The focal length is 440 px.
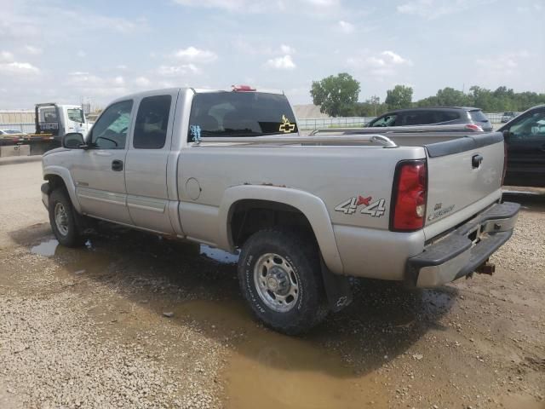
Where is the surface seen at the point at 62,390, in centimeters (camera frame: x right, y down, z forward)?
(-136, 120, 282)

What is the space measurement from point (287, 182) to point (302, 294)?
0.83m

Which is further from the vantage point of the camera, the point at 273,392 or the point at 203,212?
the point at 203,212

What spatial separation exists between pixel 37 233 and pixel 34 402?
4704 mm

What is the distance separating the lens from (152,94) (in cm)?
454

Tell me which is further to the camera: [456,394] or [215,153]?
[215,153]

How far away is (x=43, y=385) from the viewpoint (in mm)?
2883

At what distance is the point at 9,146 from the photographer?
18984mm

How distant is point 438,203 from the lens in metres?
2.85

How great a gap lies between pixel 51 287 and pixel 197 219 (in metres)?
1.94

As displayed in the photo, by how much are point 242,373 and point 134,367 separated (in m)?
0.76

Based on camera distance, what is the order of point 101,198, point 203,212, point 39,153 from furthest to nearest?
point 39,153
point 101,198
point 203,212

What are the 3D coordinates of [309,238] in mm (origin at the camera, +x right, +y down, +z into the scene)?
(286, 259, 3359)

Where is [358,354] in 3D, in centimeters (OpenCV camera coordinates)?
(62, 109, 318)

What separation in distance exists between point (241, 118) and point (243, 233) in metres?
1.37

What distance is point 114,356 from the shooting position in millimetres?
3199

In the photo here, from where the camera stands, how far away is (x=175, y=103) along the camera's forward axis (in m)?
4.20

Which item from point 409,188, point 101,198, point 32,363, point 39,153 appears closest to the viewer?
point 409,188

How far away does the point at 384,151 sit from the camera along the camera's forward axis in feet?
8.89

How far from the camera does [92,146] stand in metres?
5.15

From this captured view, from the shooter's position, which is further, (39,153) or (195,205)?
(39,153)

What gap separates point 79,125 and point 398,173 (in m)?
21.1

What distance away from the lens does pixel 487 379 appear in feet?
9.24
